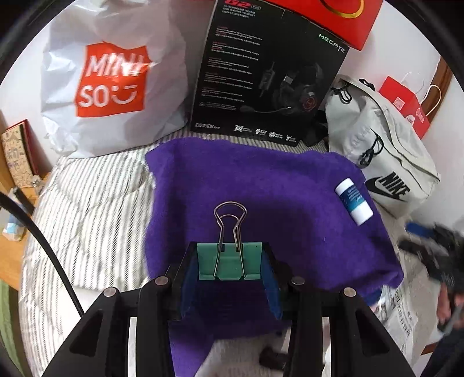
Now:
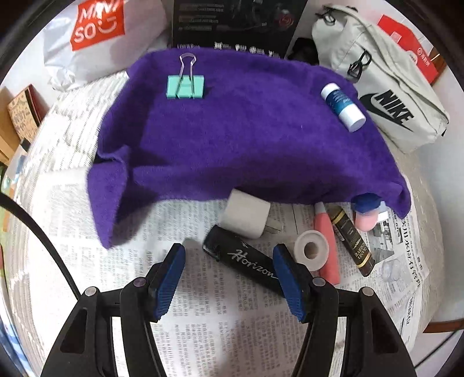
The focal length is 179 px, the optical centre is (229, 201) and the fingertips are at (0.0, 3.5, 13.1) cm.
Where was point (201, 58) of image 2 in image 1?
[230, 155]
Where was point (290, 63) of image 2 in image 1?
[313, 157]
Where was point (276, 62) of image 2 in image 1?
[300, 159]
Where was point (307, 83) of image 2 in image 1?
[324, 178]
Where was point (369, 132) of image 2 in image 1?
[373, 222]
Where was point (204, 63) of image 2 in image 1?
[235, 162]
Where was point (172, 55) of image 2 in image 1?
[199, 147]
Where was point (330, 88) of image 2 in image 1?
[346, 185]
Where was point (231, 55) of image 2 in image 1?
[260, 152]
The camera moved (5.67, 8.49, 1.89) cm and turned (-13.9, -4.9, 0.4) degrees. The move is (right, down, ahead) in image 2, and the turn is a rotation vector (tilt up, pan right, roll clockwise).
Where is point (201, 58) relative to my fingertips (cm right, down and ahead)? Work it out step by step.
Match in image 1: (230, 155)
Lens distortion: too large to triangulate
Depth by eye ≈ 18.2 cm
Right of the camera ≈ -3.8 cm
Down from the camera ≈ -19.4 cm
Offset = (right, down, depth) - fingertips = (-3.8, -19.4, 18.2) - (0.0, 3.5, 13.1) = (-3.8, -22.9, 5.1) cm
Between the fingers? no
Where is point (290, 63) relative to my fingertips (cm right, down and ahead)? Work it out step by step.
Match in image 1: (313, 157)
Lens distortion: too large to triangulate
Depth by eye ≈ 19.6 cm
Right of the camera ≈ 9.2 cm
Down from the camera ≈ -20.8 cm
Offset = (right, down, depth) - fingertips = (9.2, -20.8, 19.6) - (0.0, 3.5, 13.1) = (9.2, -24.3, 6.5) cm
Between the fingers? no
